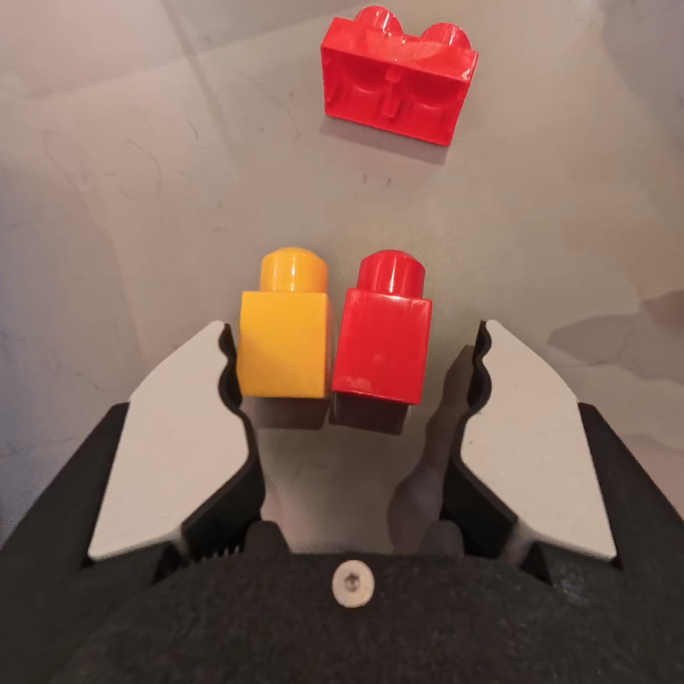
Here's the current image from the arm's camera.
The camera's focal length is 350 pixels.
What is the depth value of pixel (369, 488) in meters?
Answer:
0.142
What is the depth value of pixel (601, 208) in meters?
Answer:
0.158
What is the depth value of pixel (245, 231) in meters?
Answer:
0.166
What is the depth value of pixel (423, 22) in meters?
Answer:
0.182
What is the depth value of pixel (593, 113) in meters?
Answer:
0.167
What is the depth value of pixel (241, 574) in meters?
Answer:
0.050
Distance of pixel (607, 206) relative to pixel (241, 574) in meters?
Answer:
0.202
